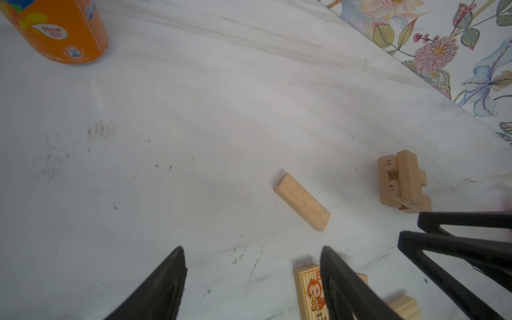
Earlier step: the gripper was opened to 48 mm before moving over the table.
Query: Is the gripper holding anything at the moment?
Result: It doesn't appear to be holding anything.
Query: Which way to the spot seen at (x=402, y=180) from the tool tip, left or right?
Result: right
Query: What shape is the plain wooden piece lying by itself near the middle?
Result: It is a long, narrow rectangular block.
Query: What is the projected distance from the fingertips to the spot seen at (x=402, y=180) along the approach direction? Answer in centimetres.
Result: 16 cm
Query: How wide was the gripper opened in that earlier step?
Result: The gripper was opened to 48 mm.
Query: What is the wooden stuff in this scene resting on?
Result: The wooden pieces are resting on a white surface that looks like a cloth or sheet.
